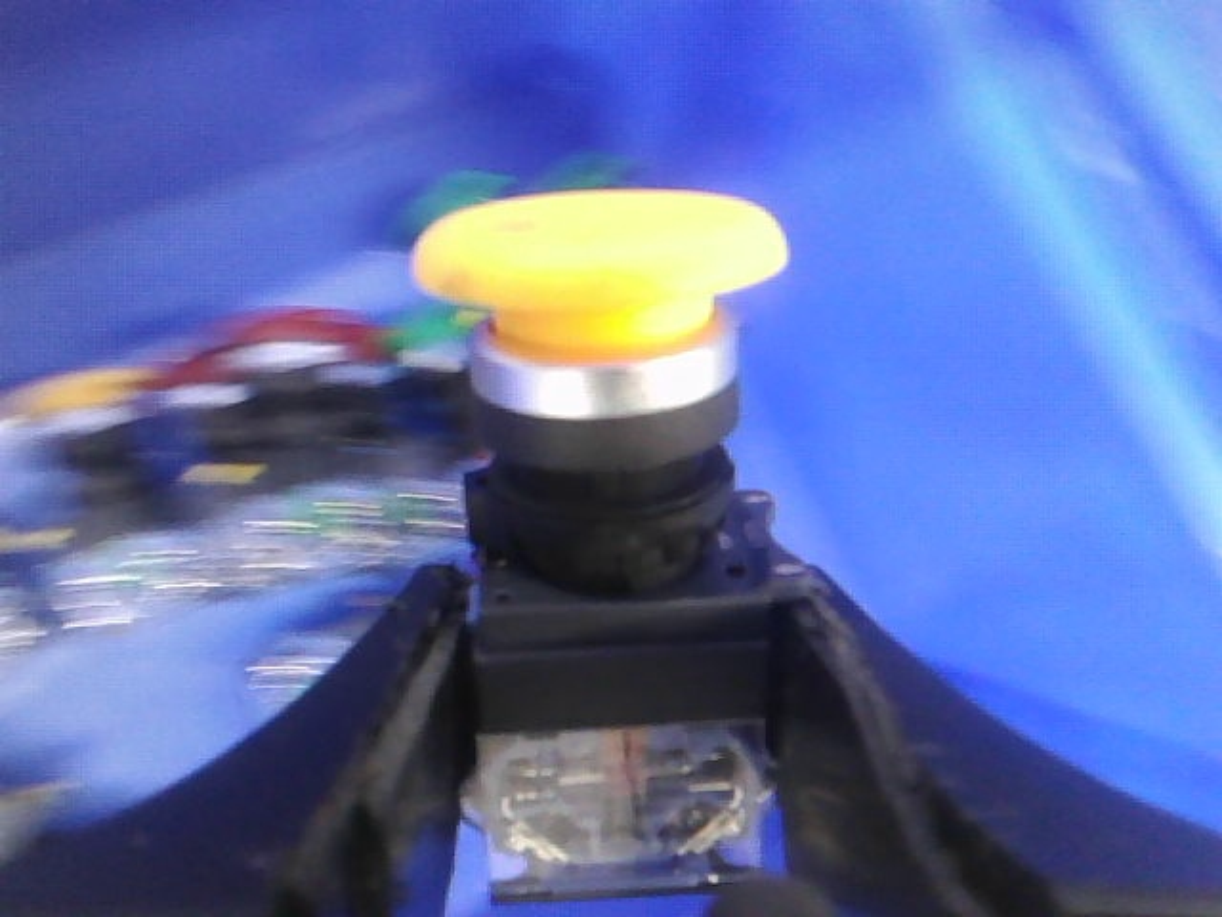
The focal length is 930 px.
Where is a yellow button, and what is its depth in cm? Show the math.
Location: (587, 276)
Edges: (424, 288), (786, 261)
Size in pixels = √((786 − 424)² + (288 − 261)²) = 363 px
True size ≈ 3.7 cm
Depth = focal length × true size / size in pixels = 930 × 3.7 / 363 = 9.5 cm
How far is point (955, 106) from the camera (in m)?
0.23
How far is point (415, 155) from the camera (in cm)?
34.9
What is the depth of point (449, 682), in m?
0.10
